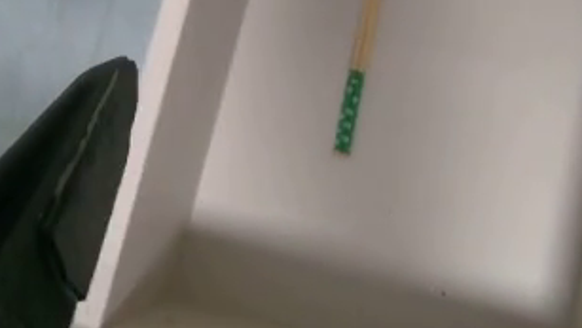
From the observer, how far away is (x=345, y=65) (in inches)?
20.04

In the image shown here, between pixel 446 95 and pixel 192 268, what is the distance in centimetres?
25.3

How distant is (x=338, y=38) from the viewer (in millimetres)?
509

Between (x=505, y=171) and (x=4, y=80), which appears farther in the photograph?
(x=4, y=80)

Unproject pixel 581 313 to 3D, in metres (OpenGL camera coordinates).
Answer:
(0.215, -0.110, -0.459)

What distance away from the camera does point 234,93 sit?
530 mm

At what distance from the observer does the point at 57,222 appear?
89 mm

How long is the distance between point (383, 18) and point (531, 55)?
123 millimetres

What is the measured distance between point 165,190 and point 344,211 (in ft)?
0.47

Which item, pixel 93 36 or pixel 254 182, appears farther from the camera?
pixel 93 36

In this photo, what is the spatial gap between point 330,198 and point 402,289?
0.302ft

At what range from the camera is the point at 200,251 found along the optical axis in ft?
1.74

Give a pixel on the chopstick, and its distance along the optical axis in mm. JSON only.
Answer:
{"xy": [361, 55], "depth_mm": 505}

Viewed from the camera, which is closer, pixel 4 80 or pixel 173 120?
pixel 173 120

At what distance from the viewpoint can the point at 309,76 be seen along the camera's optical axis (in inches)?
20.30

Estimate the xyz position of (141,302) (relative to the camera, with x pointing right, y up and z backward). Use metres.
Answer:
(-0.110, -0.101, -0.478)

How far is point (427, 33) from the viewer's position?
19.42 inches

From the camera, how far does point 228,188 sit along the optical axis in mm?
529
